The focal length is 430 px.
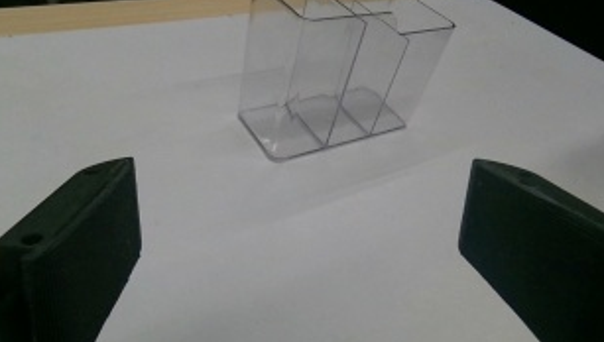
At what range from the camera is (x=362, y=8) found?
303mm

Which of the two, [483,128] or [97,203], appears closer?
[97,203]

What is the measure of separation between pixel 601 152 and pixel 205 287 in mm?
353

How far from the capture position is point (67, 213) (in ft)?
0.236

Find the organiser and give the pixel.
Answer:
(339, 61)

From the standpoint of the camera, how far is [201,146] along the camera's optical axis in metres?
0.285

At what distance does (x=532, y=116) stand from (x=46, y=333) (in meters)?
0.424

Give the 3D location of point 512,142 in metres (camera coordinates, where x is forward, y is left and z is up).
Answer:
(0.362, -0.172, 0.023)

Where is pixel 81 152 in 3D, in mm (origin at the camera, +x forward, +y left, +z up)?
(260, 139, 12)

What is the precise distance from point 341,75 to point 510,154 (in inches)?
6.69

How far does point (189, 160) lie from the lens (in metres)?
0.273

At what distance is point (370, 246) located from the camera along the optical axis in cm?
25.2

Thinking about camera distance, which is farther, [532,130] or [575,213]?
[532,130]

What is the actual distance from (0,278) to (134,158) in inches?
8.37

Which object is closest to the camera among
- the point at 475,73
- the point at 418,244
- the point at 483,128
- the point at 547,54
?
the point at 418,244

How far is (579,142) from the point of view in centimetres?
38.2

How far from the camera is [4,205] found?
0.724ft

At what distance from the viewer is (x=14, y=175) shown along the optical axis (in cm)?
23.6
